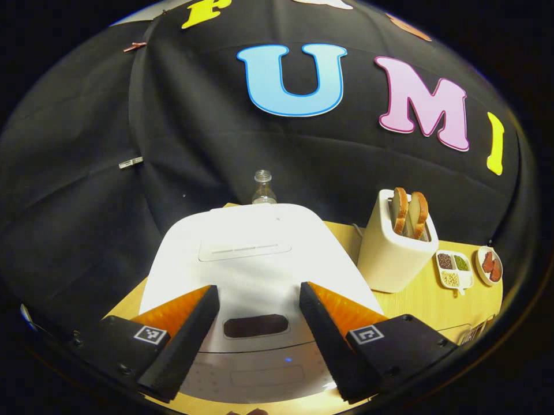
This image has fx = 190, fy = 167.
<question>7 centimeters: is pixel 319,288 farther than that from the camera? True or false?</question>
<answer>True</answer>
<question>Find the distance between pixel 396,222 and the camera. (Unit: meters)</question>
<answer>0.284</answer>
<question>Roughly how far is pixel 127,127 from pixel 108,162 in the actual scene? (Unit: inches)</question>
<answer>7.5</answer>
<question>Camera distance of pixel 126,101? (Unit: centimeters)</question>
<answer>43.7</answer>
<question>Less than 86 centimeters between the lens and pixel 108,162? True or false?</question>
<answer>True</answer>
